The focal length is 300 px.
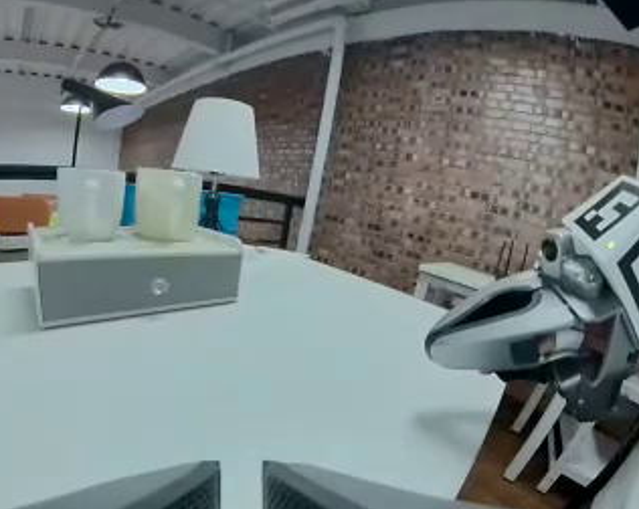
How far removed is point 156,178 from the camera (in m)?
0.328

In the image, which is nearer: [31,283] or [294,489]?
[294,489]

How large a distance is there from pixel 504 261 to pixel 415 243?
0.612m

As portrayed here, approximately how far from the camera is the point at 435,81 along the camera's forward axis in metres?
2.170

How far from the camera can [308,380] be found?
245 mm

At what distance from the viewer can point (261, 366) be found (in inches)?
9.79

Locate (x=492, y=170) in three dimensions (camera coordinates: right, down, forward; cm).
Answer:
(112.8, -56.2, 198.4)

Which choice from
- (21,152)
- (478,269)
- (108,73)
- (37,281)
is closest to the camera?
(37,281)

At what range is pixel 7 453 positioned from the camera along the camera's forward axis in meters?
0.081

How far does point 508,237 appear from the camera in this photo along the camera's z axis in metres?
1.926

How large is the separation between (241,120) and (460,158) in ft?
6.053

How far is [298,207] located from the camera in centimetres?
282.0

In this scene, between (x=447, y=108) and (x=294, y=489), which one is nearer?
(x=294, y=489)

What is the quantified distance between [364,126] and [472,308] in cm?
250.7

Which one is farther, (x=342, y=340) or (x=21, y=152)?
(x=21, y=152)

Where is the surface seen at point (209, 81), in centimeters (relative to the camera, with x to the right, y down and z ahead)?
(-132.1, -234.0, 371.3)

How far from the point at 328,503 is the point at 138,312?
0.288 m

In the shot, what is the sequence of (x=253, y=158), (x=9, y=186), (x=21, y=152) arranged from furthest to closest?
(x=21, y=152) → (x=9, y=186) → (x=253, y=158)

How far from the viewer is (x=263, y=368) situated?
24.6 cm

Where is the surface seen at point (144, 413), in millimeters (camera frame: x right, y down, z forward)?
(-107, 98, 152)

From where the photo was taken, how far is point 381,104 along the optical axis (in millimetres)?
2414

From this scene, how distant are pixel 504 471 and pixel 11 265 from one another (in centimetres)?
196.6
